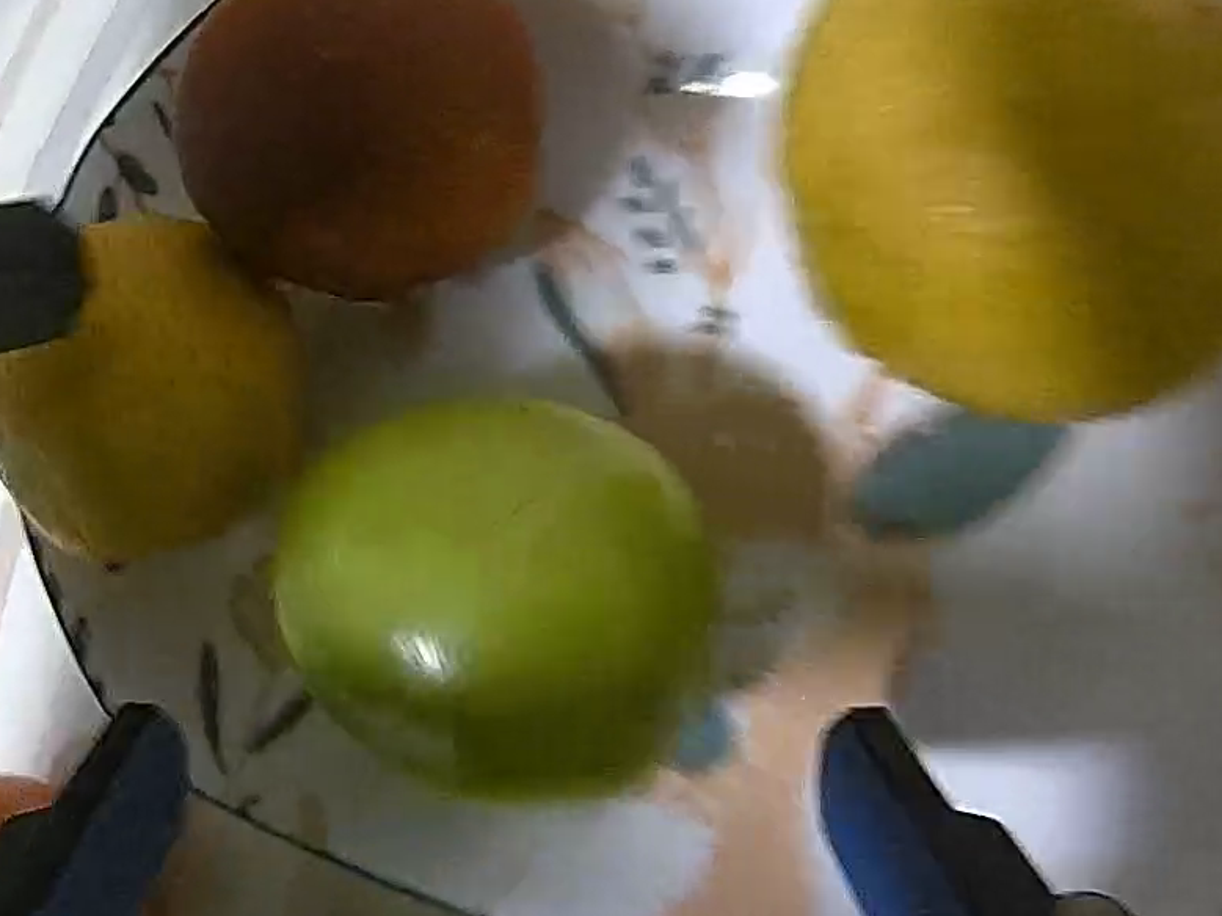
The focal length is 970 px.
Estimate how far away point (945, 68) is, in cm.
7.8
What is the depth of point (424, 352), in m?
0.167
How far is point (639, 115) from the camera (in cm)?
15.0
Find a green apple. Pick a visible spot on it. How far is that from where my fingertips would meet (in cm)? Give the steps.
Where the fingertips would meet: pixel (504, 729), depth: about 12.9 cm
Green apple: pixel (498, 596), depth: about 10.9 cm
Ahead = object depth - fingertip depth = 10.9 - 12.9 = -2.0 cm
Right of the fingertips: about -0.1 cm
Down from the fingertips: about -2.1 cm
Total distance = sqrt(ahead^2 + right^2 + down^2) = sqrt((-2.0)^2 + (-0.1)^2 + (-2.1)^2) = 2.9 cm
